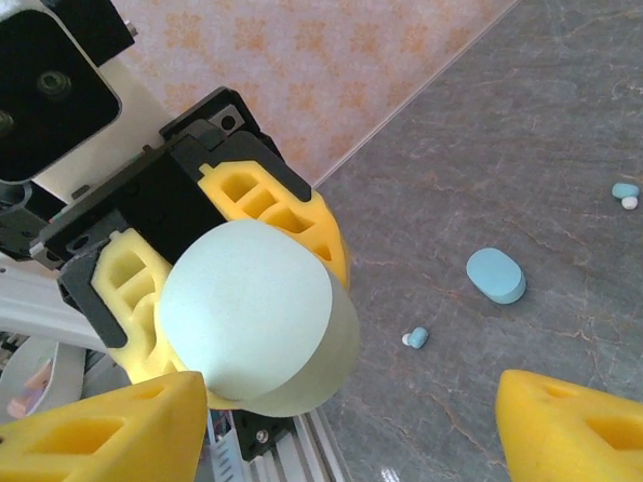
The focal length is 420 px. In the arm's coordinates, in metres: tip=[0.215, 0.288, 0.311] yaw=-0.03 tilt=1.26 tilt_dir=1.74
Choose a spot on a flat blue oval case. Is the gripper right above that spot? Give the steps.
Flat blue oval case: pixel (496, 276)
Spot straight below the gripper: (351, 390)
Offset right in the picture ~ -0.006 m, after correcting for the viewing angle (in raw pixels, the point is right of the landing spot)
Offset up in the picture ~ 0.200 m
Picture right, in the arm's axes = (cos(yaw), sin(yaw)) = (cos(-0.03), sin(-0.03)) = (1.000, -0.030)
Picture up, in the arm's axes = (-sin(yaw), cos(yaw)) = (0.030, 1.000)
Move = offset right * picture right + offset up * picture up = -0.006 * (1.000, -0.030) + 0.200 * (0.030, 1.000) = (0.000, 0.200) m
Goal = tip + move = (0.215, 0.288) + (0.000, 0.200) = (0.215, 0.488) m
Distance to move = sqrt(0.000**2 + 0.200**2) = 0.200 m
Lined up (within 0.02 m)? 0.200 >= 0.02, so no
